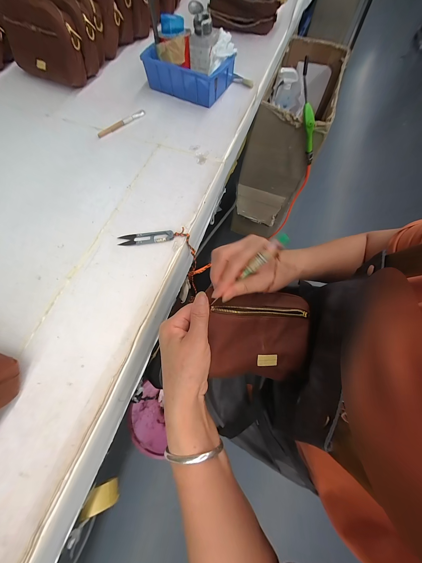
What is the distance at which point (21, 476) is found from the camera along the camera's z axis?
25.9 cm

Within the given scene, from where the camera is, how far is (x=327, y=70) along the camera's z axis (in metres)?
0.762

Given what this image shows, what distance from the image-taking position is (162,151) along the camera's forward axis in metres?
0.460

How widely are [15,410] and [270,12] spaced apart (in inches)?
41.89

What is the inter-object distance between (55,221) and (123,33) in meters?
0.635

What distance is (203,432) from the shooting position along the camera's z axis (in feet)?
0.663

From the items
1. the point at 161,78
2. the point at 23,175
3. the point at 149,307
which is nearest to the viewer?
the point at 149,307

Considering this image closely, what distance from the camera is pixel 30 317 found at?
329 millimetres

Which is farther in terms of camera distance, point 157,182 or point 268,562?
point 157,182

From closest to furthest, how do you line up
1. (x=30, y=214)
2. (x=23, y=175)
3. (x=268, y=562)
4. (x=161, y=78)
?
(x=268, y=562) < (x=30, y=214) < (x=23, y=175) < (x=161, y=78)

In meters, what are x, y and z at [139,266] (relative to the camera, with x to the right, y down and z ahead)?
(-0.127, -0.027, 0.358)

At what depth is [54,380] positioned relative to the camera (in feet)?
0.975

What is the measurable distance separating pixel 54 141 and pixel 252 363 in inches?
25.59

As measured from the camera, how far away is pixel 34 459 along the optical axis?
0.871ft

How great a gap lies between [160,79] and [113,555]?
179.8 centimetres

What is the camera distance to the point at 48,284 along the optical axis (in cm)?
35.0

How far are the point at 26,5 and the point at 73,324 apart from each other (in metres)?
0.732

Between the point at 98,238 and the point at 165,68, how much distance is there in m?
0.447

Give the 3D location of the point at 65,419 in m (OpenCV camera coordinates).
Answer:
(-0.197, 0.187, 0.276)

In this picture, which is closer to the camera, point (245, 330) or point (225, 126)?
point (245, 330)

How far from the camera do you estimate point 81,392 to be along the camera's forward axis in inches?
11.33

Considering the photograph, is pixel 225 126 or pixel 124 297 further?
pixel 225 126

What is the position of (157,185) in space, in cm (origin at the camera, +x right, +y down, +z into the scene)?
(-11.2, -19.9, 42.2)
